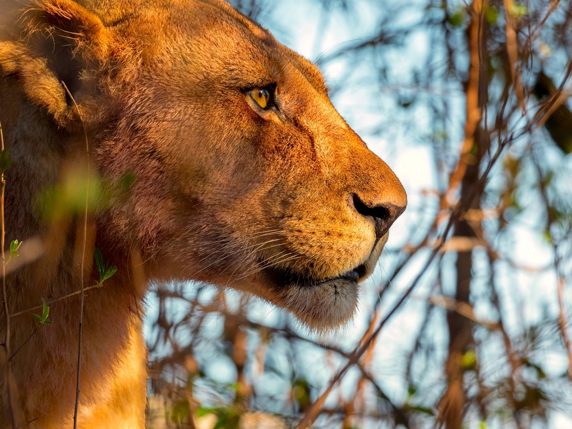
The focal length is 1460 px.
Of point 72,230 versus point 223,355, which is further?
point 223,355

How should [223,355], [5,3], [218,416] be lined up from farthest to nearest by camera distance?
[223,355], [218,416], [5,3]

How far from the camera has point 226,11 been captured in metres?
5.71

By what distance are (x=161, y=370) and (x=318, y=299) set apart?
2813 millimetres

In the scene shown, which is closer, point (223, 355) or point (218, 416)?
point (218, 416)

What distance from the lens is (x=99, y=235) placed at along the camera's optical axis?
5.08 m

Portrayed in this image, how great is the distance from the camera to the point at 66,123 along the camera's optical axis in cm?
491

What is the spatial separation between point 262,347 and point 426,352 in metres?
1.17

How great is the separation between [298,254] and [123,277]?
70 cm

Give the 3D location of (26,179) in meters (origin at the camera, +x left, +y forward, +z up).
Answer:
(0.87, 4.87, 0.12)

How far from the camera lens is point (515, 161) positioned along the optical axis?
418 inches

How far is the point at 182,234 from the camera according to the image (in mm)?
5154

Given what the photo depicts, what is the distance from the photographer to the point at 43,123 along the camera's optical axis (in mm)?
4916

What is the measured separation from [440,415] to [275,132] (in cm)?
170

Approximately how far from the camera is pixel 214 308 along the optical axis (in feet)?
24.0

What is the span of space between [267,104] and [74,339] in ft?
3.79

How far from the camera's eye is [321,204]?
4.99 metres

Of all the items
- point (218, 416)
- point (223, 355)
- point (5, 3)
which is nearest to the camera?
point (5, 3)

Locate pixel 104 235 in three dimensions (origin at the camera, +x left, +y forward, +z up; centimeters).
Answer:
(63, 507, -7)

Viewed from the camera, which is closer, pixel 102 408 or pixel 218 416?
pixel 102 408

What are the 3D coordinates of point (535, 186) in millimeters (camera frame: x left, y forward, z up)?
(-1759, 10349, 195)

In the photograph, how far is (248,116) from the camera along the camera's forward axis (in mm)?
5257

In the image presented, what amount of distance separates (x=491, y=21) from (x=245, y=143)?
13.8 feet
